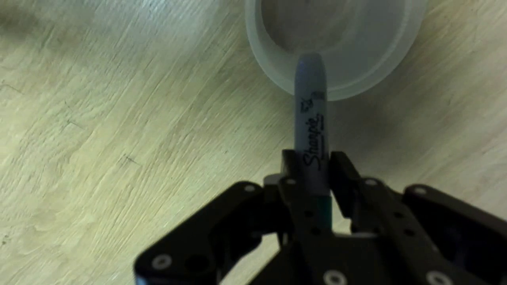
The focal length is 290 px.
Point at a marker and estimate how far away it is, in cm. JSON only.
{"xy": [310, 85], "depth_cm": 17.6}
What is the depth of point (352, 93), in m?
0.213
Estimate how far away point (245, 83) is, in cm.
27.9
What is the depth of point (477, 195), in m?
0.372
